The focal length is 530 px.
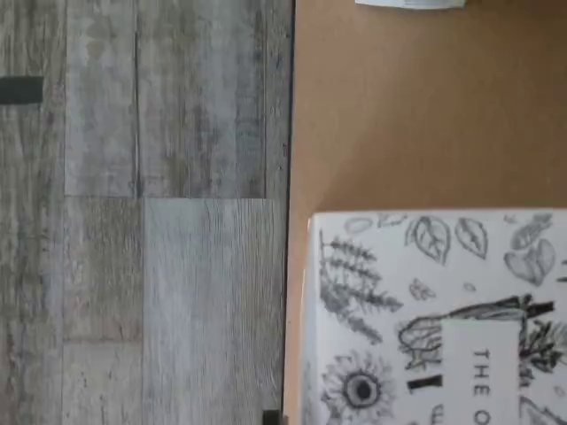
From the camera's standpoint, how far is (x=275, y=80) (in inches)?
14.28

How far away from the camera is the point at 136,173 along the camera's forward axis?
0.363 m

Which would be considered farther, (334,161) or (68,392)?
(68,392)

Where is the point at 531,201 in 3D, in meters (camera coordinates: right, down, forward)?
(0.128, -0.011, 0.287)

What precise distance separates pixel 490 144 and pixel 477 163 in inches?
0.47

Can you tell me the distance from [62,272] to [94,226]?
1.48 inches

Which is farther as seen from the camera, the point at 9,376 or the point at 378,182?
the point at 9,376

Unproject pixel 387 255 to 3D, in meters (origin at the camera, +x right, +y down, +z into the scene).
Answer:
(0.019, 0.007, 0.106)

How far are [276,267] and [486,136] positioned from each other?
0.157m

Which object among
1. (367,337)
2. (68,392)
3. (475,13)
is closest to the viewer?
(367,337)

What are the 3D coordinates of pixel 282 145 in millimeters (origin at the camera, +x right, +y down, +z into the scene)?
(-6, -52, 363)

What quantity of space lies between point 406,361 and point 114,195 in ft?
0.977

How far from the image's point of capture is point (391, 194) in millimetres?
288

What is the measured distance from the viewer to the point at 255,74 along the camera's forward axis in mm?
363

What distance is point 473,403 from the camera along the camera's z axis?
103 mm

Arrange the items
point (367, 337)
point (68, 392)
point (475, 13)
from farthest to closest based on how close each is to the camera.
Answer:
point (68, 392) → point (475, 13) → point (367, 337)

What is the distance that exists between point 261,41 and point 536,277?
299 millimetres

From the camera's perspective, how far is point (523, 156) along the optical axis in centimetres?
28.7

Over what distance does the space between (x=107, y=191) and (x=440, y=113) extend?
22.1 centimetres

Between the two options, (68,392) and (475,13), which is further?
(68,392)

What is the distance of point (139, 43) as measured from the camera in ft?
1.189

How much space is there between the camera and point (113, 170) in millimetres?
363

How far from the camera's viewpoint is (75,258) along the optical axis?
0.362 meters
